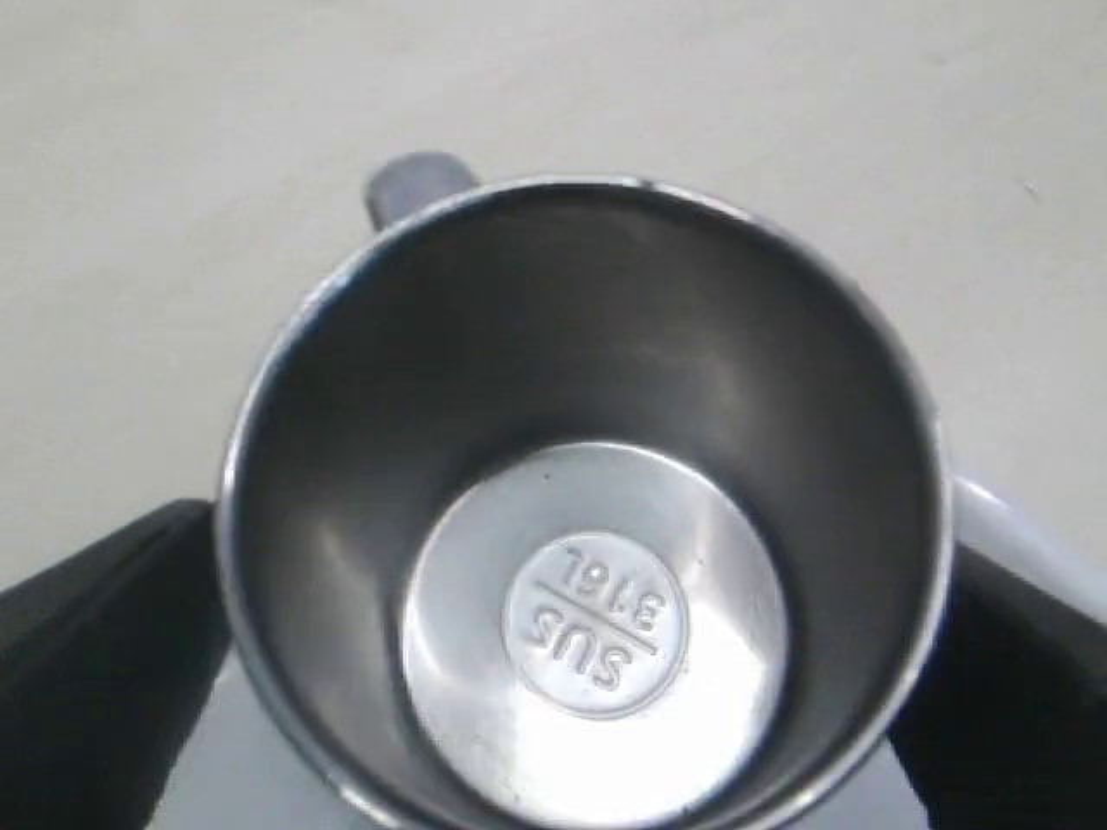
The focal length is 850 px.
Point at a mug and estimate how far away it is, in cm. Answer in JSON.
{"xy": [588, 521], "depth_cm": 13.0}
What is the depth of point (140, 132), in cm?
23.7
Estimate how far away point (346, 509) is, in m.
0.12
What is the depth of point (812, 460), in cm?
11.4
